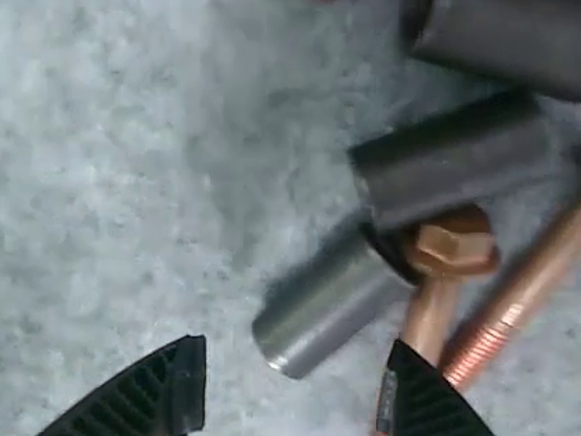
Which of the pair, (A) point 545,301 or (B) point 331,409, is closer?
(A) point 545,301

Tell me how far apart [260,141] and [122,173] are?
0.096 feet

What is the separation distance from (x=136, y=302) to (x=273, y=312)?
33mm

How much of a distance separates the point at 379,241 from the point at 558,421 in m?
0.084

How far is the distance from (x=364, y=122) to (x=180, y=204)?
42 millimetres

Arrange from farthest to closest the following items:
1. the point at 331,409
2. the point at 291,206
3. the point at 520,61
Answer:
the point at 331,409 > the point at 291,206 > the point at 520,61

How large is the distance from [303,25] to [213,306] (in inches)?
2.57

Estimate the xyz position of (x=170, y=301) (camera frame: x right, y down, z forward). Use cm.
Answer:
(-2.8, 1.9, 14.3)

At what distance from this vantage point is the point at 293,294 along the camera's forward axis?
131mm

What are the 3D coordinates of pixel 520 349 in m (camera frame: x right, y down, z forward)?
(0.057, 0.033, 0.157)

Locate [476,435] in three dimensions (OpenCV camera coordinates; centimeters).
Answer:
(2.9, 3.4, 9.8)

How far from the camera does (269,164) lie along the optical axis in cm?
13.0

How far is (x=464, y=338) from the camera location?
0.490 feet

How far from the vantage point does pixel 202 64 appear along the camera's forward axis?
120 mm

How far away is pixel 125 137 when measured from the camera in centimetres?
12.5

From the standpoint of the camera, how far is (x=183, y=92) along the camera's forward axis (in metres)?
0.122

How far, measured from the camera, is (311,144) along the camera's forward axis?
129 mm

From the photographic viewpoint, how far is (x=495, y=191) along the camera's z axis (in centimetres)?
12.0

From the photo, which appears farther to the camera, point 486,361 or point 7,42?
point 486,361

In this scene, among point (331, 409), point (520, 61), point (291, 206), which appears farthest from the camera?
point (331, 409)

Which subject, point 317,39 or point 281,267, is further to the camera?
point 281,267

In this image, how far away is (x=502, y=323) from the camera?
143 millimetres

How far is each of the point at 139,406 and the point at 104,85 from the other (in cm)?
6.1
